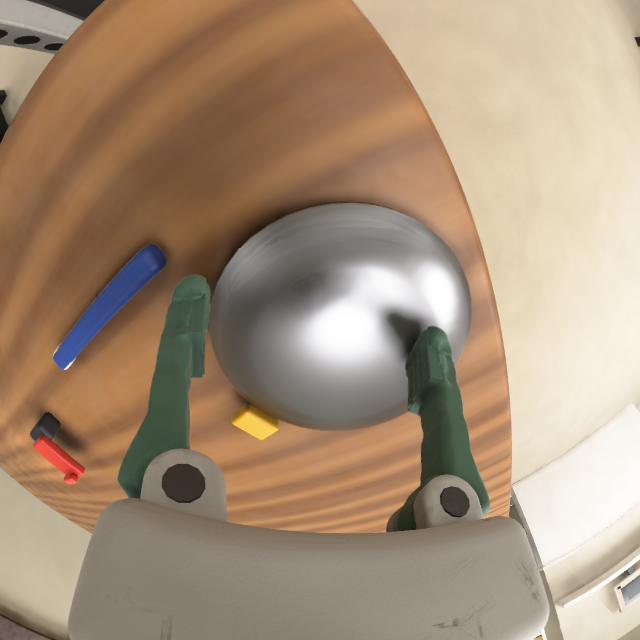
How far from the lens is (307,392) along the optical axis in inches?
6.42

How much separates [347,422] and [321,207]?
0.14 metres

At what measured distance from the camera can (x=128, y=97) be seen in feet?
0.30

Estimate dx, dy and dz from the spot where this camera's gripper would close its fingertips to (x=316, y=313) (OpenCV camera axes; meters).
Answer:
(0.000, -0.006, 0.000)

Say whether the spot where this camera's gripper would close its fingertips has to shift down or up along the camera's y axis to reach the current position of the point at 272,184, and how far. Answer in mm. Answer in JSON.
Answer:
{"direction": "up", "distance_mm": 67}

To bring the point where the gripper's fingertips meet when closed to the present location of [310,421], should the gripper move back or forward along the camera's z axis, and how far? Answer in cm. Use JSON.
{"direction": "forward", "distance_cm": 4.5}

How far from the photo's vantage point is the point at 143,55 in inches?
3.11

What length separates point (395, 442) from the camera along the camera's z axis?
0.745 ft

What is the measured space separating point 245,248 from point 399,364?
0.10 metres

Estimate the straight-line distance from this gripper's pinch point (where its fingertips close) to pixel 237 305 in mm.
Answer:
40

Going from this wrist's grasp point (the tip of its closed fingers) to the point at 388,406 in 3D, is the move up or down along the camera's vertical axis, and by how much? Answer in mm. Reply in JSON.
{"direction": "down", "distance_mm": 52}

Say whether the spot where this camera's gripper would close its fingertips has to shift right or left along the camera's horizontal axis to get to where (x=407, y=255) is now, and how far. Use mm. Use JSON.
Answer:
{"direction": "right", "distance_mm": 42}

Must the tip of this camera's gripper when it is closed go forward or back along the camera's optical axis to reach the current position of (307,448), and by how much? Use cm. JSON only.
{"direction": "forward", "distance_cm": 9.0}

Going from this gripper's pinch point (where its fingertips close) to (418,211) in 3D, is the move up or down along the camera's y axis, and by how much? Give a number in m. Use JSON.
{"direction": "up", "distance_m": 0.057}

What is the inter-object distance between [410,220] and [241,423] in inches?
6.17

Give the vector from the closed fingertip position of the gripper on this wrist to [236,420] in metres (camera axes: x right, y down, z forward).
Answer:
(-0.053, 0.063, 0.038)

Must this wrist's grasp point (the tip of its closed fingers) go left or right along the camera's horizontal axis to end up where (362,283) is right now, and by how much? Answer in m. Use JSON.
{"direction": "right", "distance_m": 0.021}

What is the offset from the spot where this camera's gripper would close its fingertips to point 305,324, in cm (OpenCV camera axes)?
(-0.5, -0.1, 0.3)

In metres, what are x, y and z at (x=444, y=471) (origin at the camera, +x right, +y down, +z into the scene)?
(0.036, 0.044, 0.070)

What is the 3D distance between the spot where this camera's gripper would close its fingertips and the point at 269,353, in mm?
31
